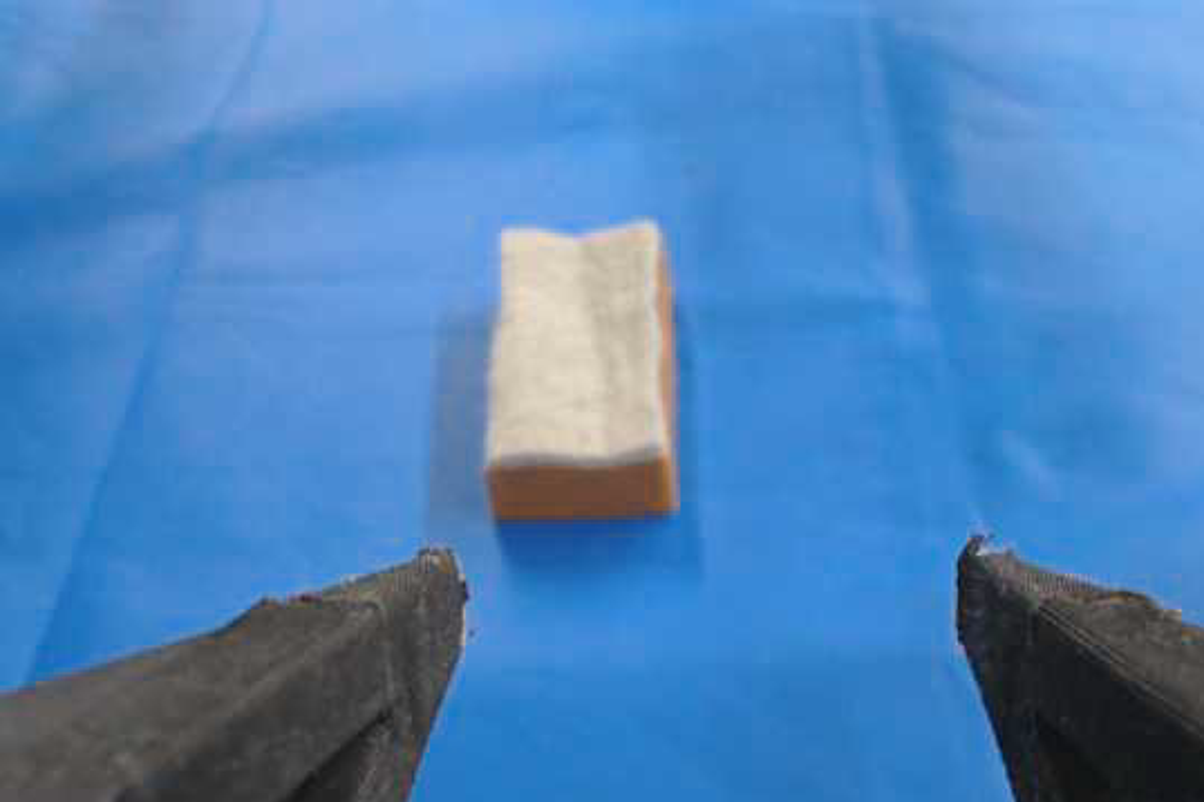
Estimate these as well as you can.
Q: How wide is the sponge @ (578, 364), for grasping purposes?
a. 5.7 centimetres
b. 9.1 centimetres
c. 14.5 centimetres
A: a. 5.7 centimetres
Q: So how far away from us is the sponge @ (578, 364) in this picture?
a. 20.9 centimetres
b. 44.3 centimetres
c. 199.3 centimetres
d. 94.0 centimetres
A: b. 44.3 centimetres
